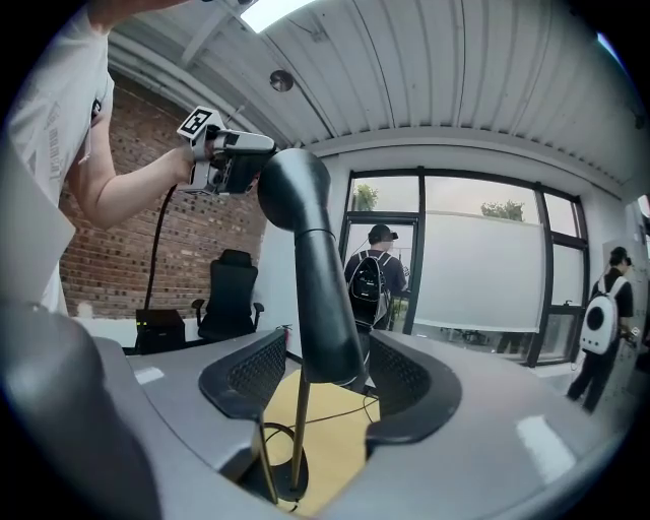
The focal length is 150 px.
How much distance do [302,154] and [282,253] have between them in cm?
188.1

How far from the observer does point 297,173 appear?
0.627ft

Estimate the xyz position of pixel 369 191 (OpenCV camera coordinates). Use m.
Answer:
(0.567, -0.863, 1.904)

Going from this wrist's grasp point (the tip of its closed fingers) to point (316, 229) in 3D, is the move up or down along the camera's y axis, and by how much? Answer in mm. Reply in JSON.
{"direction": "up", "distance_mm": 79}

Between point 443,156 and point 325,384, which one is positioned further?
point 443,156

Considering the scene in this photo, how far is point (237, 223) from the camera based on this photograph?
1.818 meters

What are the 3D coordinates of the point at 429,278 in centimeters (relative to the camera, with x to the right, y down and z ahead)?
(109.9, 23.8, 145.7)

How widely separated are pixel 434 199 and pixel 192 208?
2.725 metres

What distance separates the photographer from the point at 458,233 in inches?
54.21

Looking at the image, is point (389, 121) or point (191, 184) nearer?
point (191, 184)

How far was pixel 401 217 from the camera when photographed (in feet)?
5.296

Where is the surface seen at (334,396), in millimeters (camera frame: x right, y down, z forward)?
(29, 490, 426)

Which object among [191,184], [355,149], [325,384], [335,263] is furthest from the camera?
[355,149]

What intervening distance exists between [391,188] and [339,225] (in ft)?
2.718

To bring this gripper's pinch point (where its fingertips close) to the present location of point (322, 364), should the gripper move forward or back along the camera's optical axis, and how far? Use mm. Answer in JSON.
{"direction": "back", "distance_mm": 19}

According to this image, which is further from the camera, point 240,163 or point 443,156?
point 443,156

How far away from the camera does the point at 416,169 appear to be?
5.356 ft

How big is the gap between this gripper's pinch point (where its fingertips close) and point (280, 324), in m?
2.004

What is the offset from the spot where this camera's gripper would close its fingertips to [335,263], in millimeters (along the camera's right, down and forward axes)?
(15, -47, 22)

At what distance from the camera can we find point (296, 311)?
1776 mm

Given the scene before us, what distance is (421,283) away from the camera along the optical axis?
1.481 m

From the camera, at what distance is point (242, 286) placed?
1567 mm

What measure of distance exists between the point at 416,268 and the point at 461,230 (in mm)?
705

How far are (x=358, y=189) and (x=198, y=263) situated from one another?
7.177 ft

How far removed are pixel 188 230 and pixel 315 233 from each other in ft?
6.150

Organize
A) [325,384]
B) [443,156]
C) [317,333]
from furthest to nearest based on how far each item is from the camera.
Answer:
[443,156] > [325,384] > [317,333]

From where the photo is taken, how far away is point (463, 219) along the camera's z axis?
1362mm
